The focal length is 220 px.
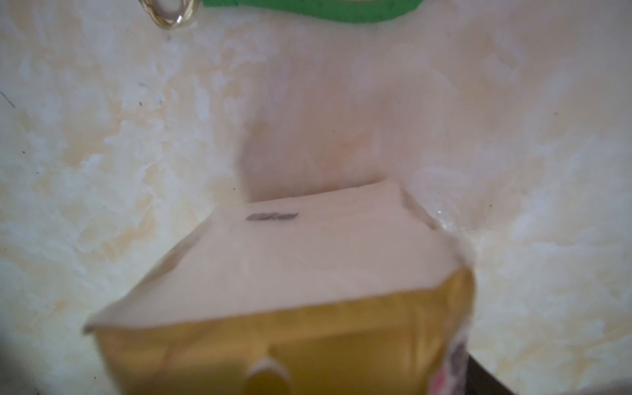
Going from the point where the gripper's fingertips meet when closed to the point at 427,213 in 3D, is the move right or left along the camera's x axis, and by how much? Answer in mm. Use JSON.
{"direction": "right", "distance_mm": 52}

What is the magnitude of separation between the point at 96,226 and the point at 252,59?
14.2 cm

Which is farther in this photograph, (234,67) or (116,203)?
(116,203)

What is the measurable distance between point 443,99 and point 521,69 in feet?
0.094

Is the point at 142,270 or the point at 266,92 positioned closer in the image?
the point at 266,92

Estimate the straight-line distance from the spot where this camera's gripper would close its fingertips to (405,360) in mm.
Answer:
58

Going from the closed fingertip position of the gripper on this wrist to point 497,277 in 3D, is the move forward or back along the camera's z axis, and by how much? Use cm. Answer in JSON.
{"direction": "forward", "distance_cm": 1.8}

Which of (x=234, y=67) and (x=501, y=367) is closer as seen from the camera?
(x=234, y=67)

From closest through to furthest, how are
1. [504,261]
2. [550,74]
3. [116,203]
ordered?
1. [550,74]
2. [504,261]
3. [116,203]

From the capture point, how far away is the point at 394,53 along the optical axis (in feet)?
0.295

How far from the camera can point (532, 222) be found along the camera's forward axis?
10.2 cm

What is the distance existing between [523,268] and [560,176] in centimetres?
4.4

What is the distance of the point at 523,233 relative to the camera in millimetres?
105

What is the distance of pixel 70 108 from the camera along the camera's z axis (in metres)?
0.118

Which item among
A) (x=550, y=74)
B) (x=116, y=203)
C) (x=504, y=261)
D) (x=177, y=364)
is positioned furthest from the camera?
(x=116, y=203)

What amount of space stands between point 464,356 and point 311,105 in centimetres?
9.9

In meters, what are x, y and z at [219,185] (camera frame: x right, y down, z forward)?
(-0.054, -0.004, 0.120)

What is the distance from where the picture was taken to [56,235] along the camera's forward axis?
14.8cm

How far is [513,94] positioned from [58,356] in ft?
1.201

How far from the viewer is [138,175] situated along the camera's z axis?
125 mm

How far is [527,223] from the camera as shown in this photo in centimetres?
10.3

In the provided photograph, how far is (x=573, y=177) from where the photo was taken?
0.094 meters

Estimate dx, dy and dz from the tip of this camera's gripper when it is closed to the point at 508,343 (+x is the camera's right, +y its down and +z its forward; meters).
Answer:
(0.106, 0.028, 0.029)

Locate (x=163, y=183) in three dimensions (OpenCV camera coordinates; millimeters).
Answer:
(-87, -6, 124)

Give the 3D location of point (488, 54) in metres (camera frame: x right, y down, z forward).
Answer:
(0.066, -0.051, 0.086)

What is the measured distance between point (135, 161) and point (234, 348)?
0.122 metres

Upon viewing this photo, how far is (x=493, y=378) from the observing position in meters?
0.056
